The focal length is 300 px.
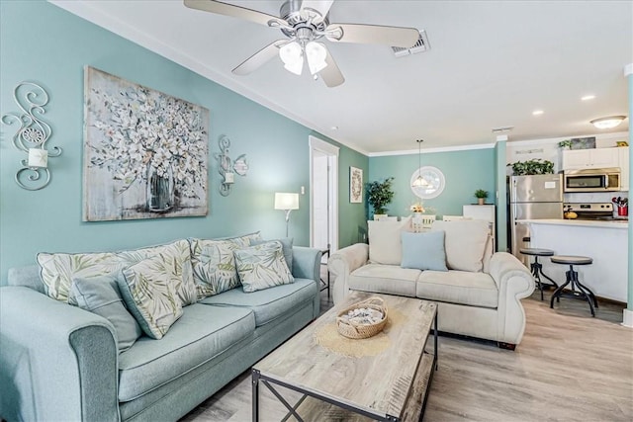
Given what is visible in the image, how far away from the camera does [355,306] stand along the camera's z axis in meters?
1.90

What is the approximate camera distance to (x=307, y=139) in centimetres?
462

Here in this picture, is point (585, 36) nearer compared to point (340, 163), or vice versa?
point (585, 36)

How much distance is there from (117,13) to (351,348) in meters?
2.59

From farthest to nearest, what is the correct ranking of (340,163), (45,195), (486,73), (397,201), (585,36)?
(397,201) > (340,163) > (486,73) > (585,36) > (45,195)

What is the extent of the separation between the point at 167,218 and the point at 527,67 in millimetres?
3594

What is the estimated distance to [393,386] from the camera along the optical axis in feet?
3.79

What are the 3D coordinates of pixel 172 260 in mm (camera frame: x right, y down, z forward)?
(-968, 333, 1999)

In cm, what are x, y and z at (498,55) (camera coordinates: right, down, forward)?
(160, -137, 261)

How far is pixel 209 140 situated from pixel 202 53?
2.44 ft

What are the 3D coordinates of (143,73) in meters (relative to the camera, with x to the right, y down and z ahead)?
(-1.34, -1.07, 2.31)

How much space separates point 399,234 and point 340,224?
2.60m

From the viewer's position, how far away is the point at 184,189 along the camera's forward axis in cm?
261

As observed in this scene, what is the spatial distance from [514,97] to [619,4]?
5.60 feet

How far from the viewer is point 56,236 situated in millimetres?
1840

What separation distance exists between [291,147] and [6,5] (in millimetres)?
2906

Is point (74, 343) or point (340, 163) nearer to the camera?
point (74, 343)

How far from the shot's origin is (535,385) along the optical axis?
6.41ft

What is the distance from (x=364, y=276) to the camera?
2938 mm

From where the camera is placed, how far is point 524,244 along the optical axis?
5.16 metres

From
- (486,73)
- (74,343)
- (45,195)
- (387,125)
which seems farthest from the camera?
(387,125)

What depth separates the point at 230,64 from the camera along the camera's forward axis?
2746 mm

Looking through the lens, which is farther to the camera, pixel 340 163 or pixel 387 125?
pixel 340 163
